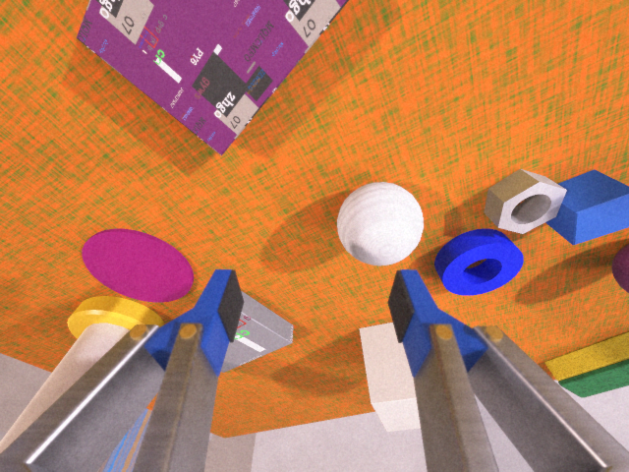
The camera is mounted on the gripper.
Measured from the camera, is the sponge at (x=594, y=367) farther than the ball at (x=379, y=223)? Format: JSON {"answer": true}
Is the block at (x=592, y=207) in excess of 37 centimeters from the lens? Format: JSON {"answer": false}
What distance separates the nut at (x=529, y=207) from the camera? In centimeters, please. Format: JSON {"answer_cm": 19.2}
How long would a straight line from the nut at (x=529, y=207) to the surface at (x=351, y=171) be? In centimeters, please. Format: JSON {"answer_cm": 13.8}
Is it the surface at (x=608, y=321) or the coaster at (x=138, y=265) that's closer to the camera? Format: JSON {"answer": "coaster at (x=138, y=265)"}
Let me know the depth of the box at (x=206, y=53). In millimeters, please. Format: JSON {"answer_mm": 120}
